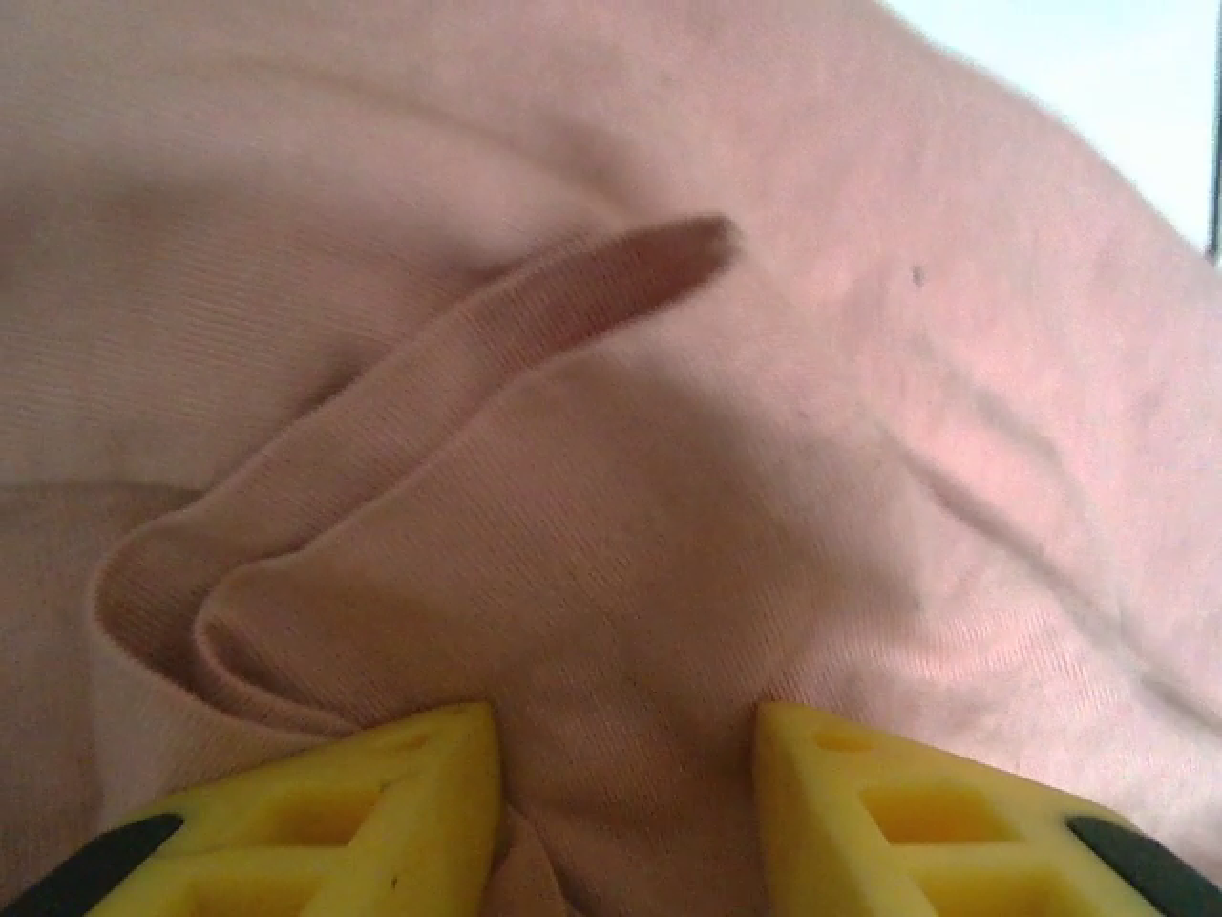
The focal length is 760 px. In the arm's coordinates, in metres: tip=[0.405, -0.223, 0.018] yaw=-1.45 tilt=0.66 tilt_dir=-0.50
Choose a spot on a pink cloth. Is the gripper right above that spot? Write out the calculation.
Pink cloth: at (405, 411)
Spot straight below the gripper: (618, 738)
Gap right in the image ≈ -0.028 m
Gap up in the image ≈ 0.039 m
Image right, in the arm's axes = (cos(yaw), sin(yaw)) = (cos(-1.45), sin(-1.45)) = (0.121, -0.993)
Image up, in the arm's axes = (-sin(yaw), cos(yaw)) = (0.993, 0.121)
Move = gap right × image right + gap up × image up = -0.028 × (0.121, -0.993) + 0.039 × (0.993, 0.121) = (0.035, 0.033) m
New position = tip + move = (0.405, -0.223) + (0.035, 0.033) = (0.440, -0.190) m
Length of the move = √(0.035² + 0.033²) = 0.048 m
Lined up (within 0.02 m)? 0.048 ≥ 0.02, so no
